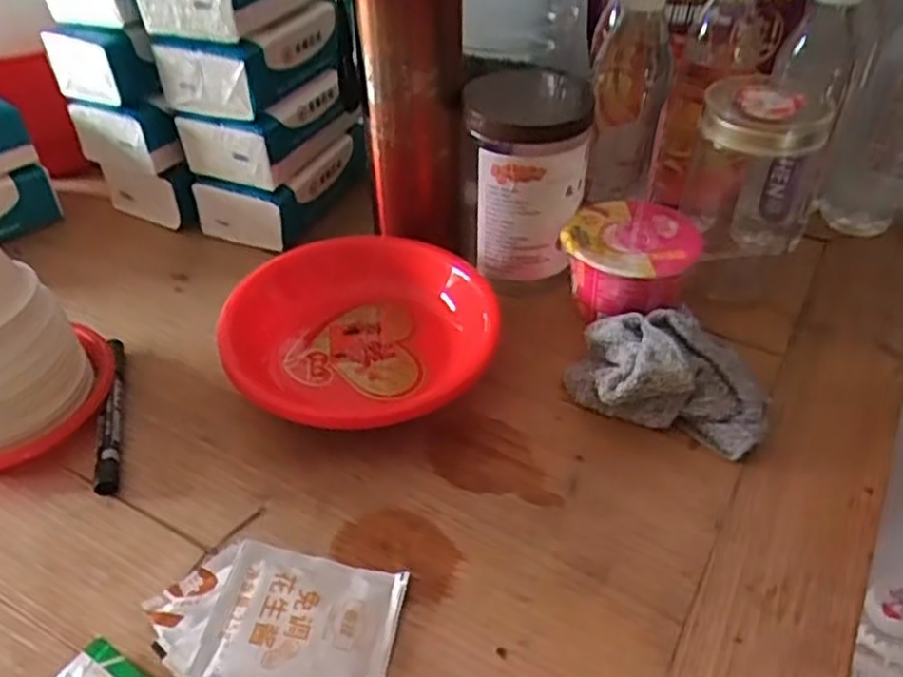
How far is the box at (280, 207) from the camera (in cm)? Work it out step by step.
Opposite edges: (198, 222), (364, 167)
Real size ≈ 15.9 cm
Apparent size = √((364 − 198)² + (222 − 167)²) = 175 px
Focal length ≈ 750 px
Depth = focal length × real size ÷ apparent size = 750 × 15.9 ÷ 175 = 68.1 cm
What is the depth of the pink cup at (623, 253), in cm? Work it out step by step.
Opposite edges: (559, 243), (704, 243)
Real size ≈ 11.2 cm
Apparent size = 704 − 559 = 145 px
Depth = focal length × real size ÷ apparent size = 750 × 11.2 ÷ 145 = 57.9 cm
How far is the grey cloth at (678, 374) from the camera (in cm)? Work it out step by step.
Opposite edges: (568, 366), (764, 437)
Real size ≈ 14.2 cm
Apparent size = √((764 − 568)² + (437 − 366)²) = 208 px
Depth = focal length × real size ÷ apparent size = 750 × 14.2 ÷ 208 = 51.2 cm
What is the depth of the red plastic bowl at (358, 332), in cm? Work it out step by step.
Opposite edges: (216, 332), (500, 332)
Real size ≈ 20.4 cm
Apparent size = 500 − 216 = 284 px
Depth = focal length × real size ÷ apparent size = 750 × 20.4 ÷ 284 = 53.9 cm
